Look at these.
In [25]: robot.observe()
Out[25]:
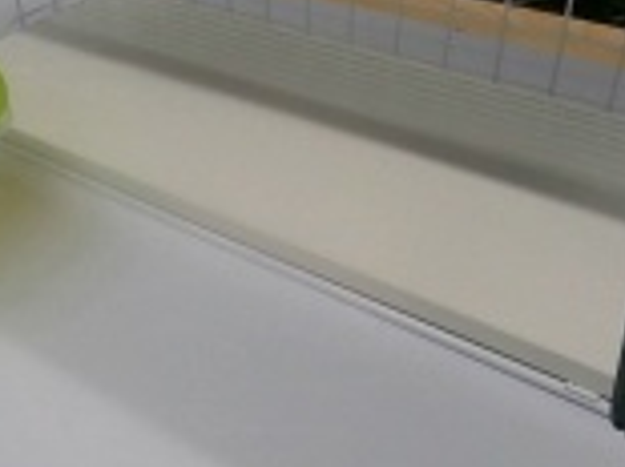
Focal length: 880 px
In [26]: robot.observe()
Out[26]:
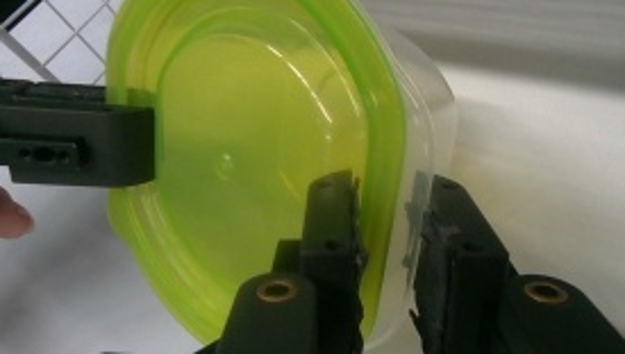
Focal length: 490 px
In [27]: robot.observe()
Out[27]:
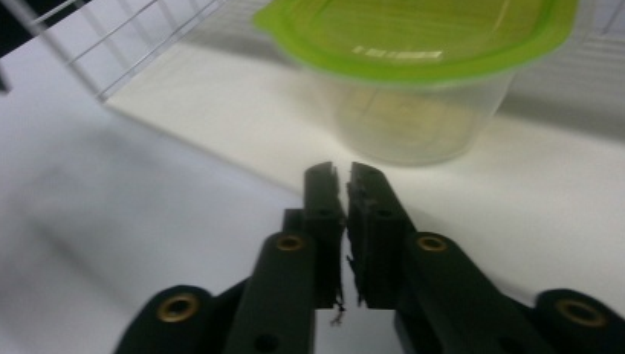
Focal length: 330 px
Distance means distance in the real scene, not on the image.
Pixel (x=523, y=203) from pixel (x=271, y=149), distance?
11.4 cm
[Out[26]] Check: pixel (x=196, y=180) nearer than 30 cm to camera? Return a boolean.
true
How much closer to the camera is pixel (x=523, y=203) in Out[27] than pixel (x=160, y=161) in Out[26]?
3.5 cm
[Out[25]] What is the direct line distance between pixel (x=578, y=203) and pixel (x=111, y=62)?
22.9 cm
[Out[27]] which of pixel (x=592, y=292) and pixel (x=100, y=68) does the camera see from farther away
pixel (x=100, y=68)
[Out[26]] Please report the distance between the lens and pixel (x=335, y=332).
7.5 cm
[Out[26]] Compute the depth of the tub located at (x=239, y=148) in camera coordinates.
14.1 cm
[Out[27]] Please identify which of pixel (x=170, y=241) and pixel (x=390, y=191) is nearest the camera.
pixel (x=390, y=191)
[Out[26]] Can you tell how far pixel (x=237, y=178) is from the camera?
14.4 cm
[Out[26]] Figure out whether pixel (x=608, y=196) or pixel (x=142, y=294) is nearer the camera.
pixel (x=608, y=196)
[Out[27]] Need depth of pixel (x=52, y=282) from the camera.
16.3 cm
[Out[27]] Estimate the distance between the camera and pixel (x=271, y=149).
17.1 cm
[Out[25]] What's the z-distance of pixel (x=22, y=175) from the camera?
37.1 cm
